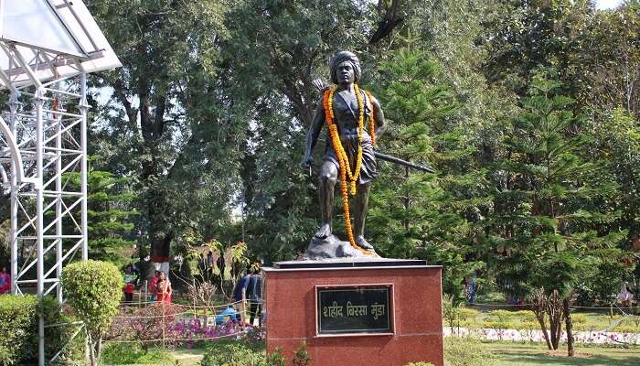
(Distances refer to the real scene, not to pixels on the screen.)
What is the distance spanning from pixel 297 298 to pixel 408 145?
8057 millimetres

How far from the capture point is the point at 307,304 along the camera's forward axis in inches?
291

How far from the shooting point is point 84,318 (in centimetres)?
1021

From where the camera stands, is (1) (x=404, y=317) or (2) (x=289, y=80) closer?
(1) (x=404, y=317)

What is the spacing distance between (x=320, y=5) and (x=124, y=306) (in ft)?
26.1

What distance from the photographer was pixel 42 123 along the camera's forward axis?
11.4 m

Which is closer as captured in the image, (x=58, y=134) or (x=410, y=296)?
(x=410, y=296)

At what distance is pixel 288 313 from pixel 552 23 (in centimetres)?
2036

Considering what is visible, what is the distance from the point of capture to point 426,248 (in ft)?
48.8

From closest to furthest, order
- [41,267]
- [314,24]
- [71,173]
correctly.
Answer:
1. [41,267]
2. [71,173]
3. [314,24]

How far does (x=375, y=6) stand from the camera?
61.8 ft

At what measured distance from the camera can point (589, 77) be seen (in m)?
22.1

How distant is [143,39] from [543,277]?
11164 mm

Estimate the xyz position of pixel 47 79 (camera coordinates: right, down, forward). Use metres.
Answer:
(-4.60, -1.75, 13.01)

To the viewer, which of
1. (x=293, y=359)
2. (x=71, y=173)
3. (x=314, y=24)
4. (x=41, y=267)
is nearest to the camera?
(x=293, y=359)

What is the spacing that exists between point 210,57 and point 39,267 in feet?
24.1

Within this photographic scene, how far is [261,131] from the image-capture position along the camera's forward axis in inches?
753

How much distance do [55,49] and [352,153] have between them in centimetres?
533

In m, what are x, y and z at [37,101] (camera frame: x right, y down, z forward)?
(-4.10, -1.19, 11.22)

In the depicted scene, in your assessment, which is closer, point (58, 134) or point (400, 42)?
point (58, 134)

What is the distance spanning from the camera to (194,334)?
1321cm

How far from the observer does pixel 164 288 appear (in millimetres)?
15922

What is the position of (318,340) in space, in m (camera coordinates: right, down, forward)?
(-0.01, 1.51, 7.36)
